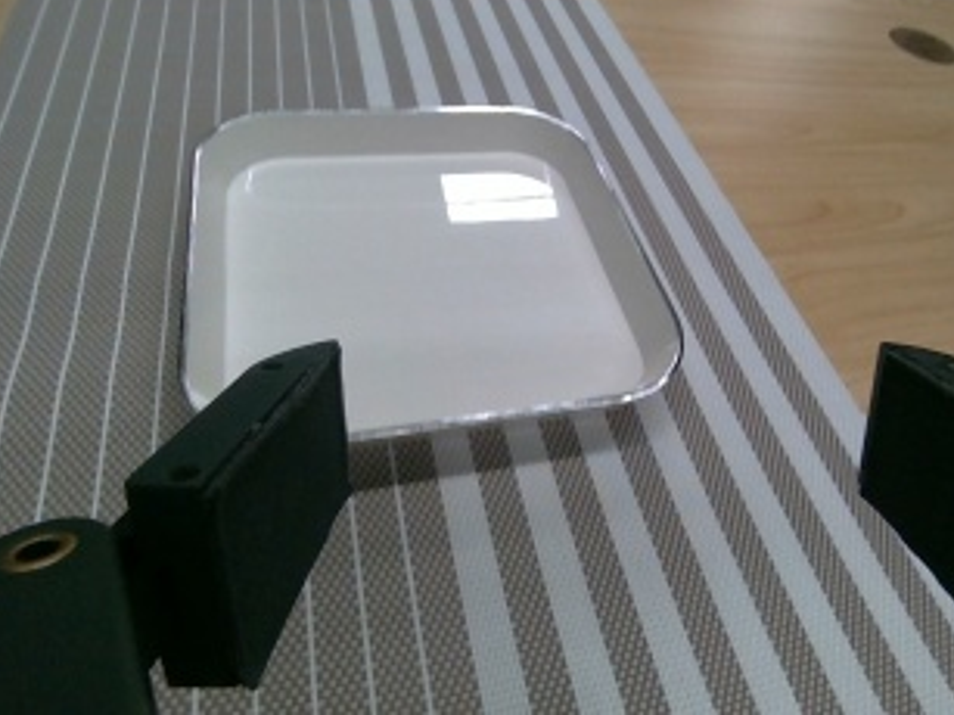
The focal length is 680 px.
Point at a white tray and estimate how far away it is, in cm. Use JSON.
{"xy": [411, 234], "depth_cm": 25.7}
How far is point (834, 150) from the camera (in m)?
0.350
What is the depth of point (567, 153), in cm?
28.9
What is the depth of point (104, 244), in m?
0.229
